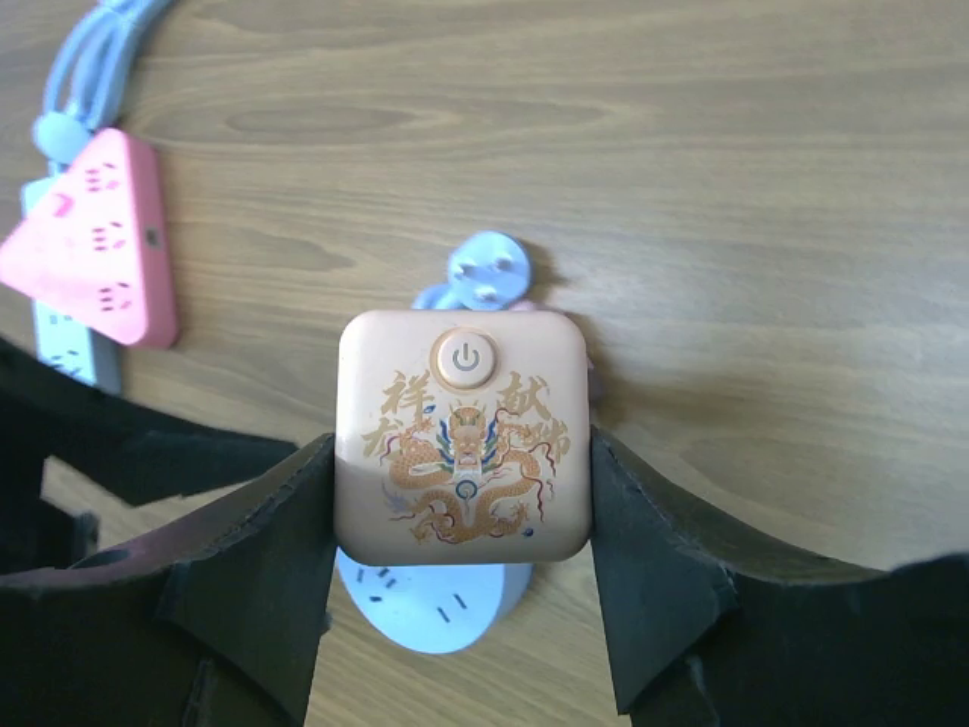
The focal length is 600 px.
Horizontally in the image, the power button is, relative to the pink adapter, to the right.
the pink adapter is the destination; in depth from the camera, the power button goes farther
